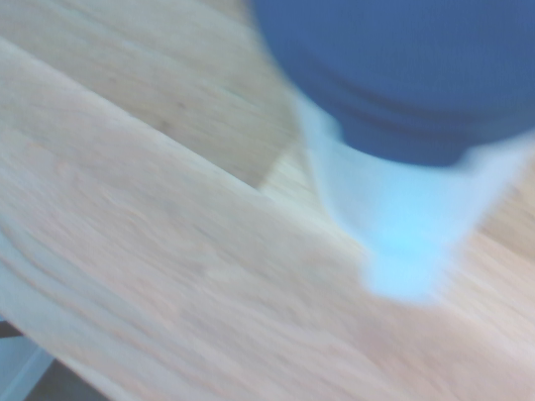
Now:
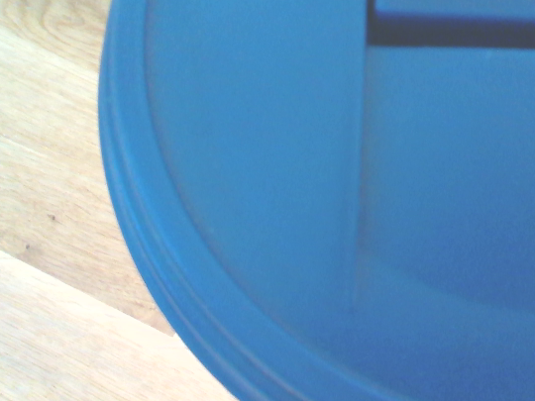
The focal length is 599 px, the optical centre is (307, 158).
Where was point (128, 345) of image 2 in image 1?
[228, 192]
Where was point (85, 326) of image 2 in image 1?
[199, 177]
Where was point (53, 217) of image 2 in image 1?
[182, 104]
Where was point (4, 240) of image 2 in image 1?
[147, 117]
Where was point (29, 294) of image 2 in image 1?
[162, 153]
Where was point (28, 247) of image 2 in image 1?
[164, 122]
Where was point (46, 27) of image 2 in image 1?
out of view
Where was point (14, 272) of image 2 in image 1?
[152, 138]
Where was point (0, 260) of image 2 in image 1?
[143, 130]
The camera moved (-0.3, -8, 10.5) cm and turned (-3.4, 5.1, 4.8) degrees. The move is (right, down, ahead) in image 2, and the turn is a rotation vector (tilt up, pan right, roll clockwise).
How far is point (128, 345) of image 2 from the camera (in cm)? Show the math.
In image 1: (228, 192)
Lens distortion: small
With the camera's turn undone = (228, 192) rotated by (3.4, -5.1, -4.8) degrees = (175, 166)
Shift in y = 166 − 345 = -179 px
Pixels from centre = 166 − 158 = 8 px
Depth = (focal length × move down − pixels from centre × move ahead) / shift = (599 × (-8) − 8 × 10.5) / (-179) = (-4792 − 84) / (-179) = -4876 / (-179) = 27.2 cm
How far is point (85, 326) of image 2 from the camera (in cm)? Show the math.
In image 1: (199, 177)
Lens distortion: small
With the camera's turn undone = (199, 177) rotated by (3.4, -5.1, -4.8) degrees = (144, 153)
Shift in y = 153 − 326 = -173 px
Pixels from centre = 153 − 158 = -5 px
Depth = (focal length × move down − pixels from centre × move ahead) / shift = (599 × (-8) − (-5) × 10.5) / (-173) = (-4792 − (-52.5)) / (-173) = -4739.5 / (-173) = 27.4 cm
